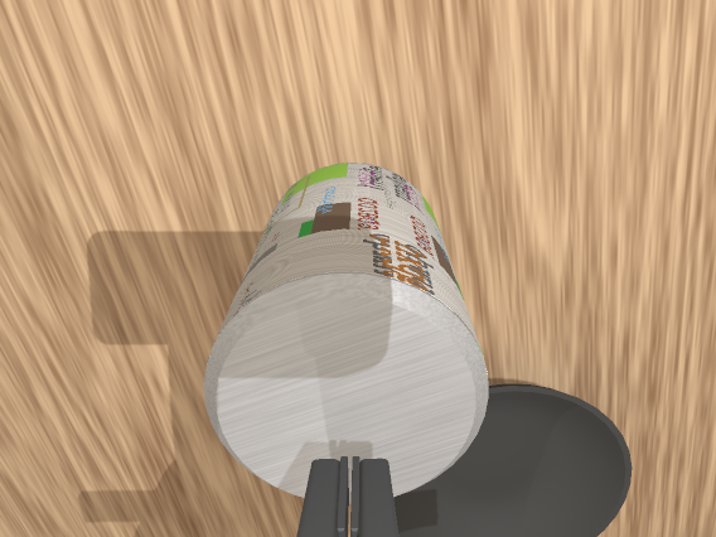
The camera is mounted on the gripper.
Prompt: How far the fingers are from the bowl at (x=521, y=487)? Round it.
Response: 8 inches

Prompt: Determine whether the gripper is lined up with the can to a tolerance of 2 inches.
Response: Yes

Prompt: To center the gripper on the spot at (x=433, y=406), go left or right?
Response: Right

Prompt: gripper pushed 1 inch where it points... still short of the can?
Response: No

